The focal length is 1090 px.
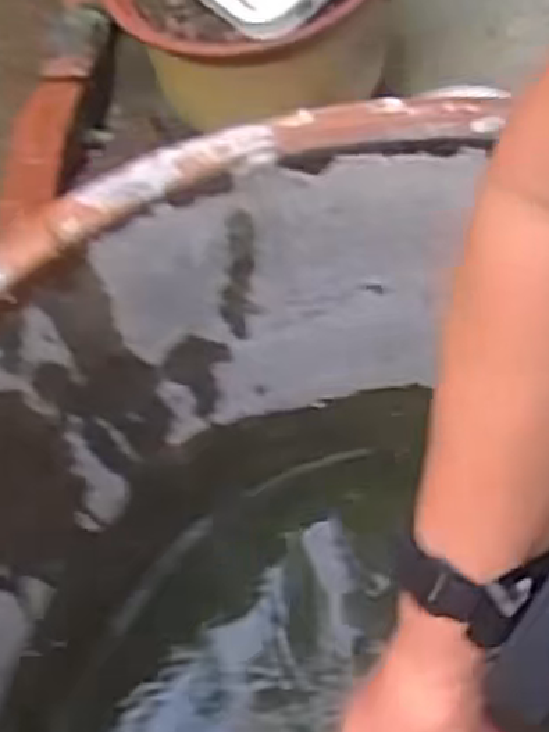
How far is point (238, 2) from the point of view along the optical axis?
3.160 feet

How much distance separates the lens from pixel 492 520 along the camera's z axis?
44.2 centimetres

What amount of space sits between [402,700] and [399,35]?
81.9 cm

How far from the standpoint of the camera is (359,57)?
3.465ft

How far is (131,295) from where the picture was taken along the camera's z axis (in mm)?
660

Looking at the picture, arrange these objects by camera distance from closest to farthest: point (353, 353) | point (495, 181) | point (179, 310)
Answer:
point (495, 181) → point (179, 310) → point (353, 353)

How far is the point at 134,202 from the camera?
61.9 cm

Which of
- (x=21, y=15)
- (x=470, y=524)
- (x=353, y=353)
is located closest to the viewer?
(x=470, y=524)

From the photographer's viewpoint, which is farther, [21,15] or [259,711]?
[21,15]

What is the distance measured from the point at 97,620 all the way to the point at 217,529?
10.8 cm

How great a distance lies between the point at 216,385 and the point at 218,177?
7.03 inches

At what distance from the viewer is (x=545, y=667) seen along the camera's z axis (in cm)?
44.6

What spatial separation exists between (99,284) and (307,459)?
0.820 ft

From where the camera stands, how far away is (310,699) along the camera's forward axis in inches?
29.52

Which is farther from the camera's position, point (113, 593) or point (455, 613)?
point (113, 593)

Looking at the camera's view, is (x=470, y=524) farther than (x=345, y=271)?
No

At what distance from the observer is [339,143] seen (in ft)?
2.02

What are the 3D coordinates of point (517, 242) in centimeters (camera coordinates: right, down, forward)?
(8.6, -4.4, 38.1)

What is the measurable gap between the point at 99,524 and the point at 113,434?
70 mm

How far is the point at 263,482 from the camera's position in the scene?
81.8 cm

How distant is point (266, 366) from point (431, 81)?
511 mm

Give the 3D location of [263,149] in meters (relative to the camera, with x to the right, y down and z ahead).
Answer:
(-0.006, -0.124, 0.619)

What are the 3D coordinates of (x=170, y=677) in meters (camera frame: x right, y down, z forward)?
(-0.072, 0.215, 0.760)
